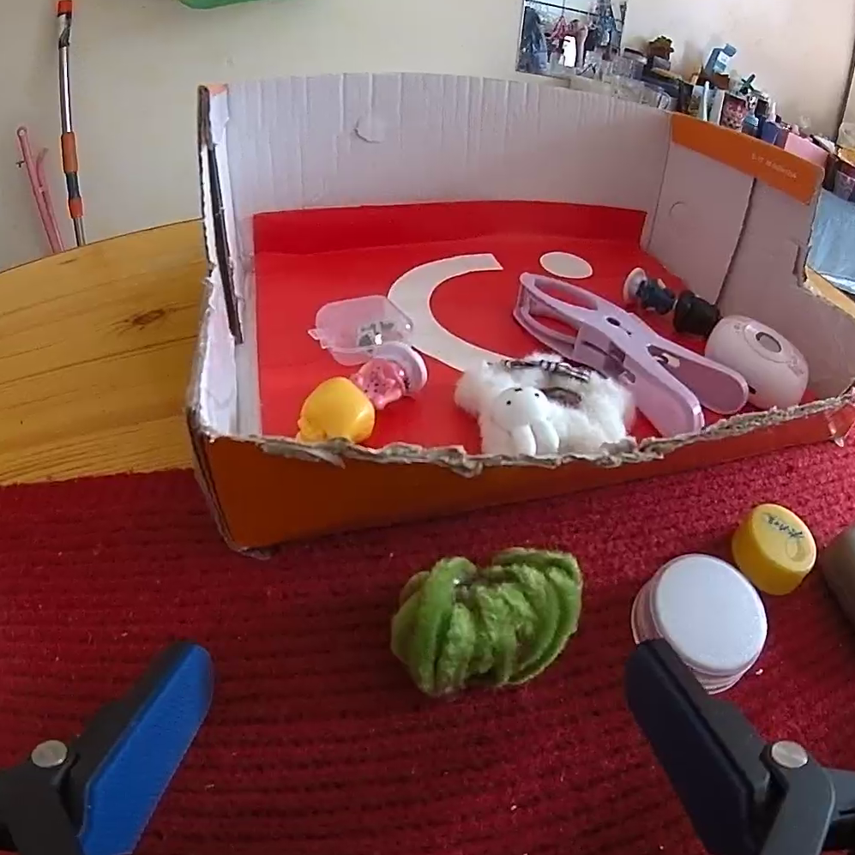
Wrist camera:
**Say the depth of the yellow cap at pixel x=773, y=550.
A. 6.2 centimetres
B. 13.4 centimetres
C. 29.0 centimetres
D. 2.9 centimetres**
B

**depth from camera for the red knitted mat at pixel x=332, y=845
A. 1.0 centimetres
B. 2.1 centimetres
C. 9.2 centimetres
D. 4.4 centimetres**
C

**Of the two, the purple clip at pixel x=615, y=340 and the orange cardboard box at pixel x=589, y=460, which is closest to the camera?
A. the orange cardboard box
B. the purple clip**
A

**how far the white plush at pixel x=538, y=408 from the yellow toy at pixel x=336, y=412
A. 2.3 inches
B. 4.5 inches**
A

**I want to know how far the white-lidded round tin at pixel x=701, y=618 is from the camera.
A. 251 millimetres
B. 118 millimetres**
B

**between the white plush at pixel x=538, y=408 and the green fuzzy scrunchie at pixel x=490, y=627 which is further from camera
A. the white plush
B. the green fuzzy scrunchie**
A

